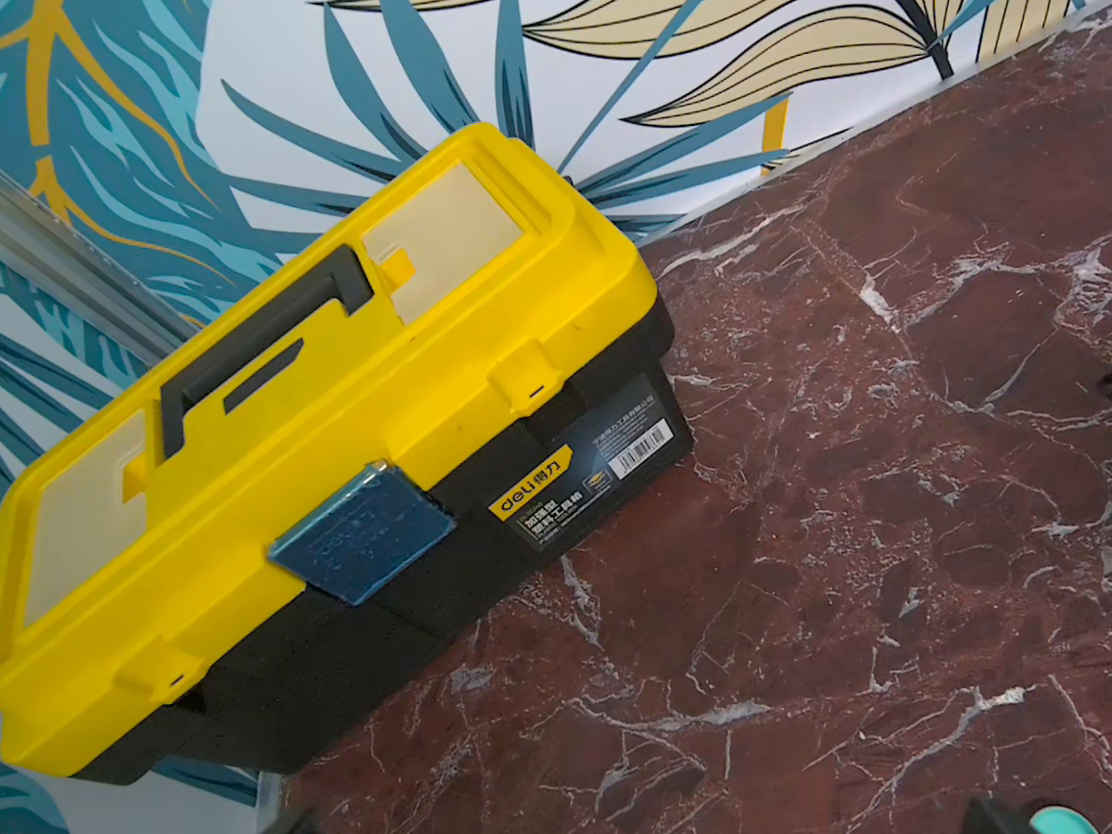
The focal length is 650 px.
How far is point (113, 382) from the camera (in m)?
0.497
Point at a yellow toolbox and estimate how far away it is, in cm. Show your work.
Position in the image: (320, 448)
Edges: (1, 748), (633, 247)
Size in the image = sqrt((633 - 1)^2 + (748 - 247)^2) = 806 px
Actual size: about 35.2 cm
Distance from the camera = focal length * actual size / size in the image = 650 * 35.2 / 806 = 28.4 cm
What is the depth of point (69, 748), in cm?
28.9
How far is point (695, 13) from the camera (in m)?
0.470
